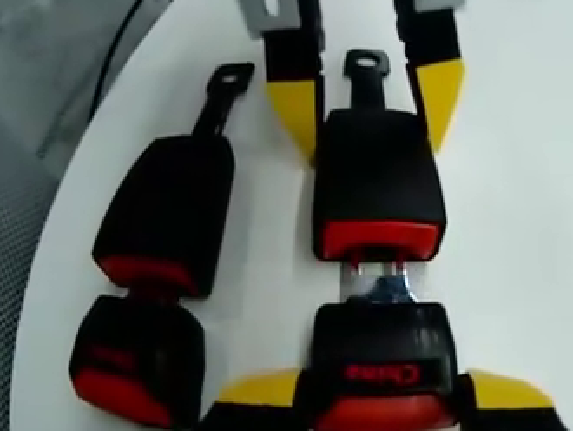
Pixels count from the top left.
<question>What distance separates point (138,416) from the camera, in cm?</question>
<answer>Approximately 11.0 cm</answer>
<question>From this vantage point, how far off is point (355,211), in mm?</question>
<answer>Approximately 132 mm</answer>
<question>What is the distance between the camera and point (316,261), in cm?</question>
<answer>Approximately 15.6 cm</answer>
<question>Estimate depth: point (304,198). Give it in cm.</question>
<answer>Approximately 17.3 cm</answer>
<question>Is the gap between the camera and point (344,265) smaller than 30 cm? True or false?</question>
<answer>True</answer>
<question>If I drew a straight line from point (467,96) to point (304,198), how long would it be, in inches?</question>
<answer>Approximately 4.8 in</answer>
